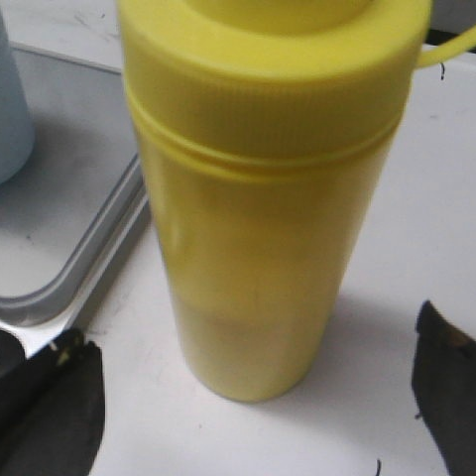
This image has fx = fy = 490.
Does the robot need to move its hand up or down, as its camera sees things, to point at the bottle at (266, 103)?
=> up
Quick one: depth of the bottle at (266, 103)? No need to be exact.
=> about 86 mm
